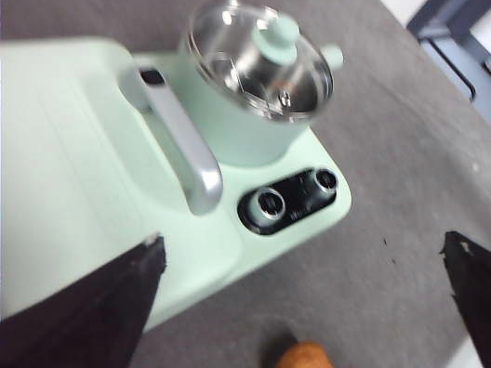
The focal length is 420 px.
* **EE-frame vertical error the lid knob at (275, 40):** 2.5 centimetres up.
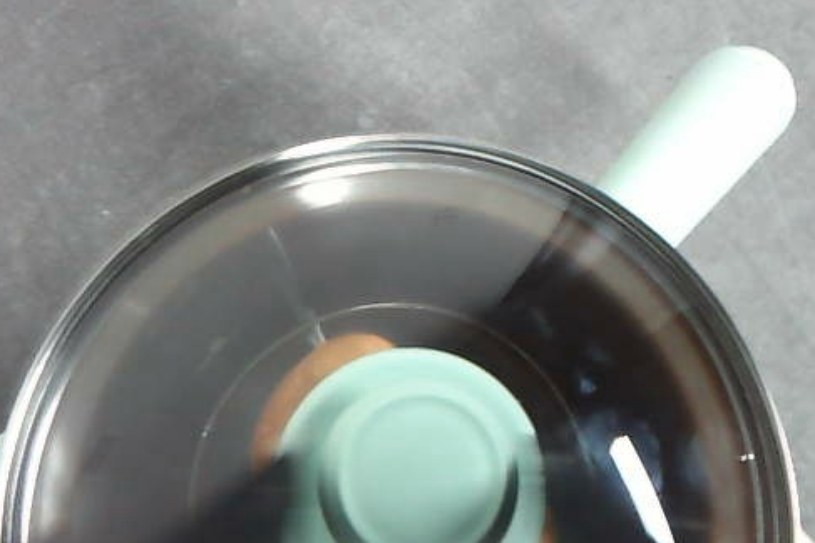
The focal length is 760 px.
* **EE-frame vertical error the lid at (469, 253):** 1.5 centimetres up.
